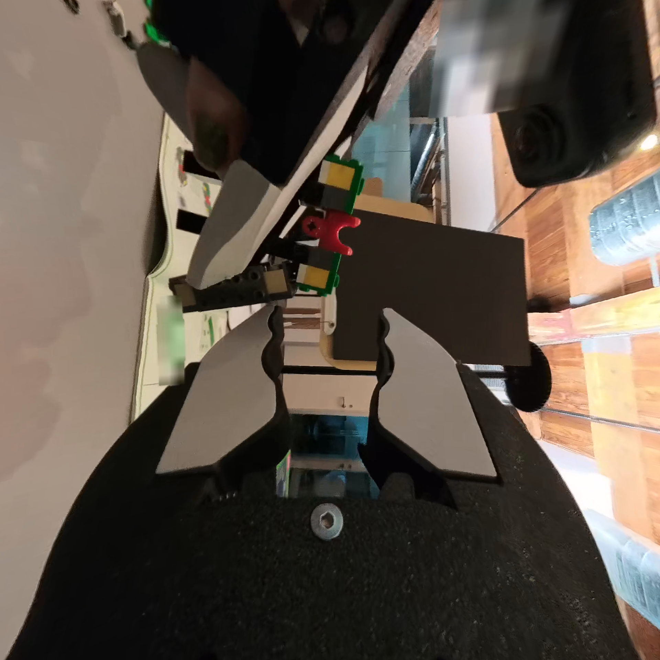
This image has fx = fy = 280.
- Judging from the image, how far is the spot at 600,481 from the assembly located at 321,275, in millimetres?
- 3532 millimetres.
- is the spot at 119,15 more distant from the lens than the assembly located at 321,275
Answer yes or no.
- Yes.
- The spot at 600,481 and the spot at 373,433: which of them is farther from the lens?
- The spot at 600,481.
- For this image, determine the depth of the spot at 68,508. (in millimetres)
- 190 millimetres.
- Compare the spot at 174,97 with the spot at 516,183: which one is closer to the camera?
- The spot at 174,97.
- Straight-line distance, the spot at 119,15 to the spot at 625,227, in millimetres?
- 2522 millimetres.
